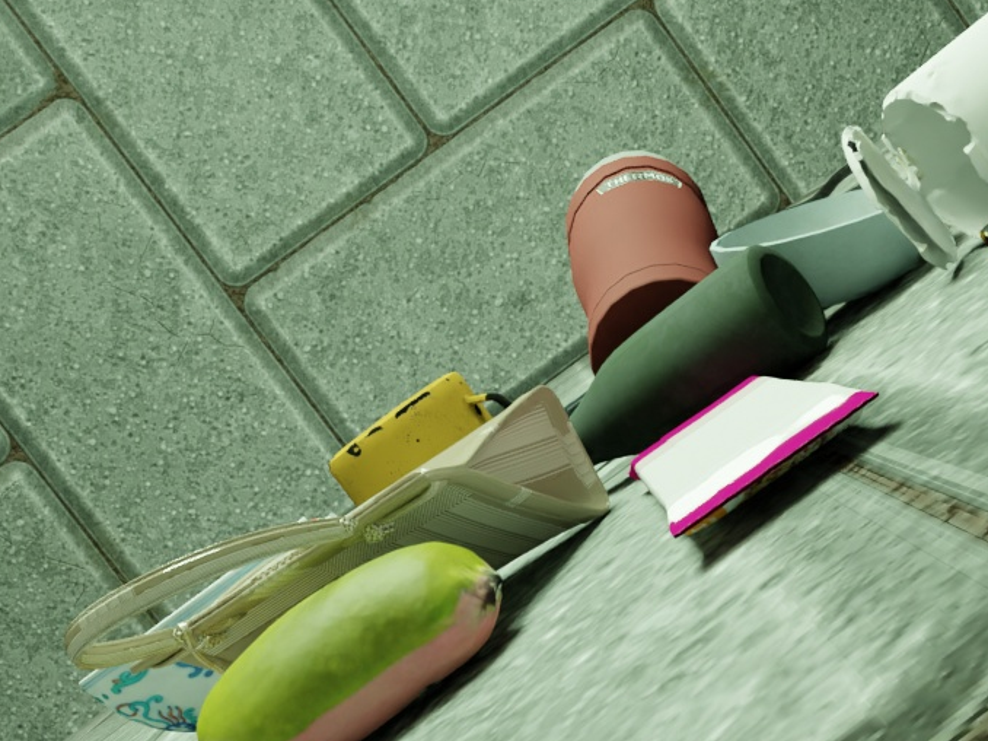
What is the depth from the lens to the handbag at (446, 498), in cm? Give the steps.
Edges: (79, 670), (577, 433)
True span parallel to the image plane ≈ 21.6 cm
Apparent span = √((577 - 79)² + (670 - 433)²) = 552 px
Focal length ≈ 1340 px
Depth = focal length × true span / apparent span = 1340 × 21.6 / 552 = 52.4 cm
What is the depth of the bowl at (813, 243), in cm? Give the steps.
Edges: (717, 264), (879, 207)
True span parallel to the image plane ≈ 8.2 cm
Apparent span = √((879 - 717)² + (264 - 207)²) = 172 px
Depth = focal length × true span / apparent span = 1340 × 8.2 / 172 = 63.9 cm
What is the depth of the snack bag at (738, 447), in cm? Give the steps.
Edges: (670, 535), (875, 392)
True span parallel to the image plane ≈ 8.6 cm
Apparent span = √((875 - 670)² + (535 - 392)²) = 250 px
Depth = focal length × true span / apparent span = 1340 × 8.6 / 250 = 46.1 cm
